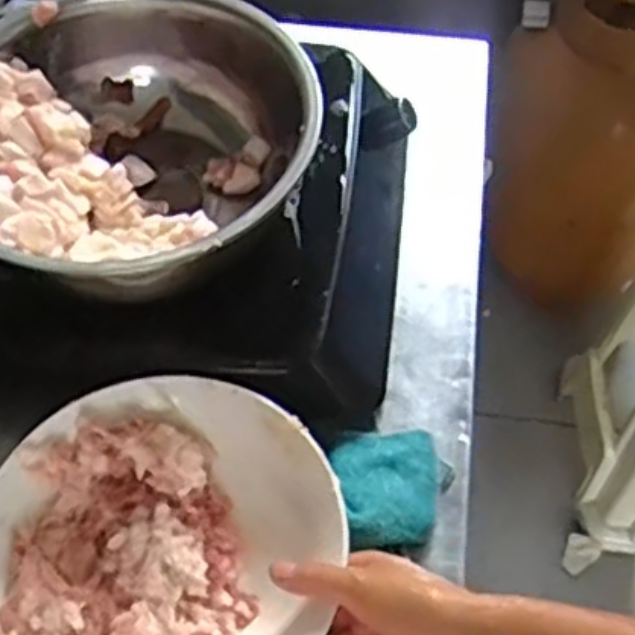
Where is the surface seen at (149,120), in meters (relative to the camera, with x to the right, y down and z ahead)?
(-0.126, -0.148, 0.711)

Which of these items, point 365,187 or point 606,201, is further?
point 606,201

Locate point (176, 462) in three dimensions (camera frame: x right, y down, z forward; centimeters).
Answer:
(-8.8, 9.1, 60.5)

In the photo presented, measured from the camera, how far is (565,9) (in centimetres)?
121.0

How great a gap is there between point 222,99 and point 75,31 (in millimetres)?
117

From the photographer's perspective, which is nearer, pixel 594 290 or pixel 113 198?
pixel 113 198

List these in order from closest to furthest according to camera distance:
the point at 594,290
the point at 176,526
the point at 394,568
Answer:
1. the point at 394,568
2. the point at 176,526
3. the point at 594,290

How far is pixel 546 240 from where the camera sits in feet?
5.17

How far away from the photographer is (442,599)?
0.50m

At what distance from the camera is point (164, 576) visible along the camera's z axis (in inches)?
22.59

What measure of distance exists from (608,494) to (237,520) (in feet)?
2.94

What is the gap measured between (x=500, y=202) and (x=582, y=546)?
0.56 m

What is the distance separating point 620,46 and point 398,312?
2.330ft

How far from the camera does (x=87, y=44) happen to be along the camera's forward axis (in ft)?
2.22

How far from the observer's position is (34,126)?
634mm

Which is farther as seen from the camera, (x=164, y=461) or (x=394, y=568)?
(x=164, y=461)

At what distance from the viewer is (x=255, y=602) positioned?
1.963 feet

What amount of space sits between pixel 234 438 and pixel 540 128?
957mm

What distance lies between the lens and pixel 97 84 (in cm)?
70.4

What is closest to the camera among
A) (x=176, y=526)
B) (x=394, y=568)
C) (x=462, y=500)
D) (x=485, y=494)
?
(x=394, y=568)

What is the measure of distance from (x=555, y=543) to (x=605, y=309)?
17.29 inches

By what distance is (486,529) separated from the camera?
1.41 metres

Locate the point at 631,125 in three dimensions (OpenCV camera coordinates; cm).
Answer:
(45.4, -27.8, 134.5)
